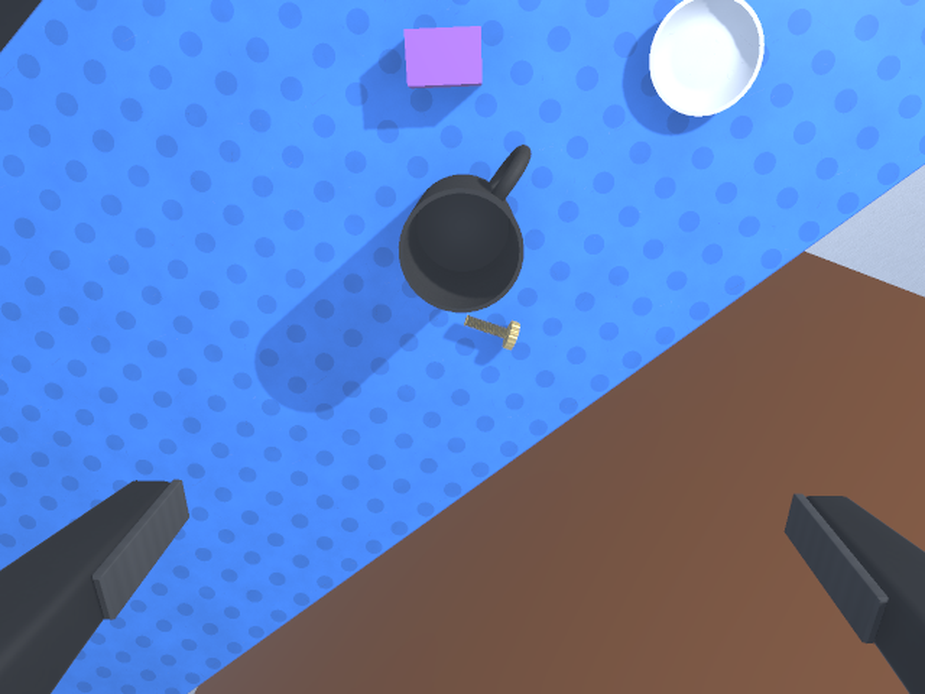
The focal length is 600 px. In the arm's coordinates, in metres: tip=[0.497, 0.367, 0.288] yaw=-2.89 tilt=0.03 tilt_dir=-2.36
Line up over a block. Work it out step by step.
Block: at (444, 57)
Where the gripper would land: (471, 210)
Error right in the picture ≈ -0.019 m
Error up in the picture ≈ 0.106 m
Picture right, in the arm's axes = (cos(yaw), sin(yaw)) = (cos(-2.89), sin(-2.89)) = (-0.969, -0.249)
Picture up, in the arm's axes = (-sin(yaw), cos(yaw)) = (0.249, -0.969)
Move = error right × picture right + error up × picture up = -0.019 × (-0.969, -0.249) + 0.106 × (0.249, -0.969) = (0.045, -0.098) m
Target = tip + move = (0.497, 0.367) + (0.045, -0.098) = (0.542, 0.269) m
Distance to move = √(0.045² + (-0.098)²) = 0.108 m
Lined up to begin with (within 0.02 m)? 0.108 ≥ 0.02, so no
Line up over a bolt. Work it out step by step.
Bolt: at (496, 330)
Where the gripper would land: (471, 210)
Error right in the picture ≈ 0.020 m
Error up in the picture ≈ -0.096 m
Picture right, in the arm's axes = (cos(yaw), sin(yaw)) = (cos(-2.89), sin(-2.89)) = (-0.969, -0.249)
Picture up, in the arm's axes = (-sin(yaw), cos(yaw)) = (0.249, -0.969)
Move = error right × picture right + error up × picture up = 0.020 × (-0.969, -0.249) + (-0.096) × (0.249, -0.969) = (-0.043, 0.088) m
Target = tip + move = (0.497, 0.367) + (-0.043, 0.088) = (0.454, 0.455) m
Distance to move = √((-0.043)² + 0.088²) = 0.098 m
Lined up to begin with (within 0.02 m)? 0.098 ≥ 0.02, so no
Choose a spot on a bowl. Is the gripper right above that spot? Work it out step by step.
Bowl: at (706, 55)
Where the gripper would land: (471, 210)
Error right in the picture ≈ 0.167 m
Error up in the picture ≈ 0.109 m
Picture right, in the arm's axes = (cos(yaw), sin(yaw)) = (cos(-2.89), sin(-2.89)) = (-0.969, -0.249)
Picture up, in the arm's axes = (-sin(yaw), cos(yaw)) = (0.249, -0.969)
Move = error right × picture right + error up × picture up = 0.167 × (-0.969, -0.249) + 0.109 × (0.249, -0.969) = (-0.135, -0.147) m
Target = tip + move = (0.497, 0.367) + (-0.135, -0.147) = (0.362, 0.220) m
Distance to move = √((-0.135)² + (-0.147)²) = 0.200 m
Lined up (within 0.02 m)? 0.200 ≥ 0.02, so no
